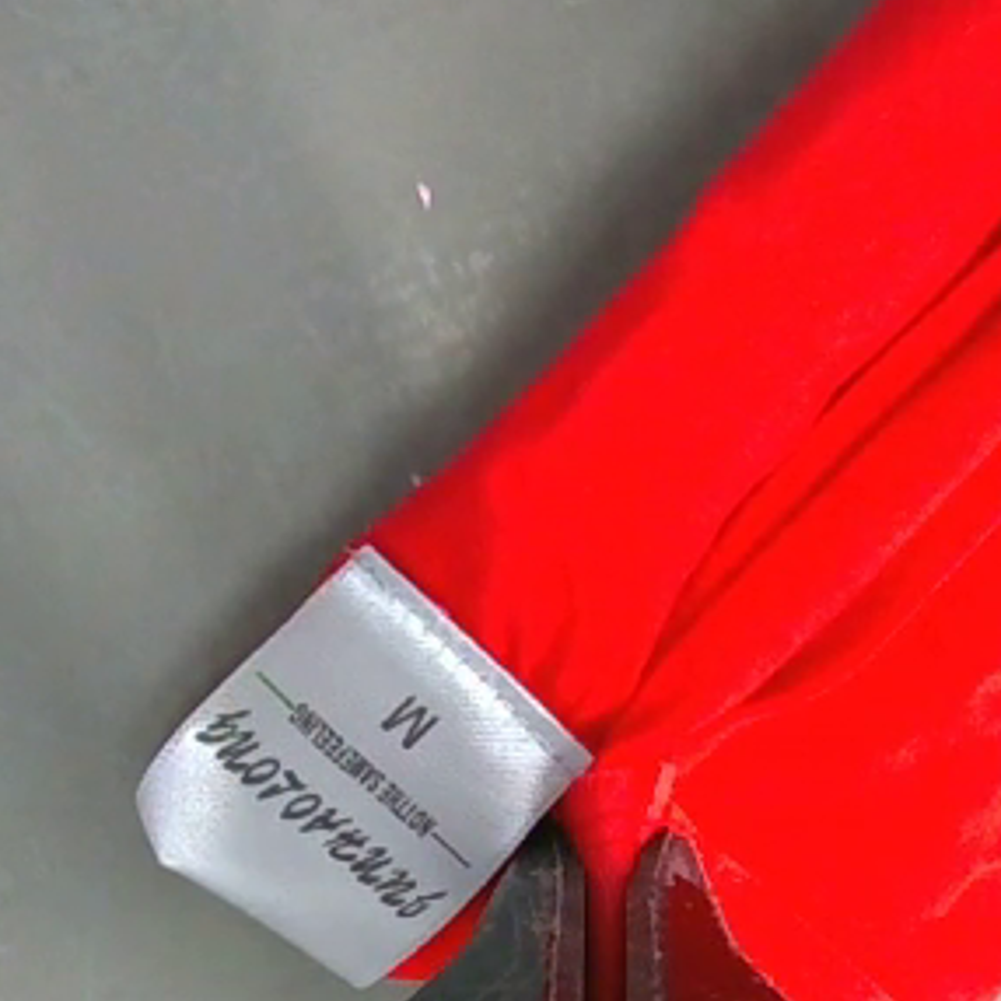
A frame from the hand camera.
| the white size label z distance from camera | 13.1 cm. |
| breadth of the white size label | 3.1 cm. |
